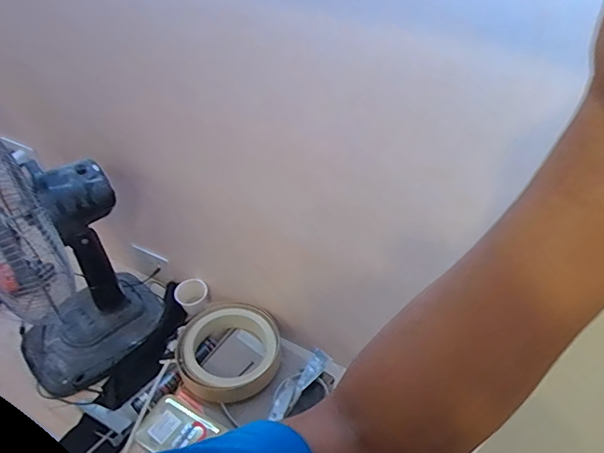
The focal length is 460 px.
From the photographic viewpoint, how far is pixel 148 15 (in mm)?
635

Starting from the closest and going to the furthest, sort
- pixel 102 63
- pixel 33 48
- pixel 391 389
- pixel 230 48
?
1. pixel 391 389
2. pixel 33 48
3. pixel 102 63
4. pixel 230 48

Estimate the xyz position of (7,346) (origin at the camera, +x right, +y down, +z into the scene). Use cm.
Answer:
(-71.8, 29.3, 112.5)

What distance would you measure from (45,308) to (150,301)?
0.246 meters

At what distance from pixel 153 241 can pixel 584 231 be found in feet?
3.663

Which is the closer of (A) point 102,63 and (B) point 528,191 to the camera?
(B) point 528,191

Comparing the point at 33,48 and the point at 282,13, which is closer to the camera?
the point at 33,48

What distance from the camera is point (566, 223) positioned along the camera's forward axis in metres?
0.210

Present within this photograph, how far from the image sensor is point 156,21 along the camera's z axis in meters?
0.665

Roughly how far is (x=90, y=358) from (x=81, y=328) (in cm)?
7.7

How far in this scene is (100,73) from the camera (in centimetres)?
76.4

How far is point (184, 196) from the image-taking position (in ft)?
3.694

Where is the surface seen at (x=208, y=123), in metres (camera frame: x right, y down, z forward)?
(-0.199, -0.220, 0.973)

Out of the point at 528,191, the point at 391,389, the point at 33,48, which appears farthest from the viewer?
the point at 33,48

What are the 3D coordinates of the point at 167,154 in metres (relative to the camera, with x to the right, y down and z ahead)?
(-0.298, -0.160, 1.017)

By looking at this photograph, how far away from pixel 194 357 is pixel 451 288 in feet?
2.851

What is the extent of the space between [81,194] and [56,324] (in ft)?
1.252

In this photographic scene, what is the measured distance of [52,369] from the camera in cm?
103.9

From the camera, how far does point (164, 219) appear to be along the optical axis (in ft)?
3.806

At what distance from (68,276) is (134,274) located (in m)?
0.157

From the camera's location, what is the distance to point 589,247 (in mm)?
206

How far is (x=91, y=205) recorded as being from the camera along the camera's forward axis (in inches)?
35.54

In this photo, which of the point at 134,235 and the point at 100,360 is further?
the point at 134,235
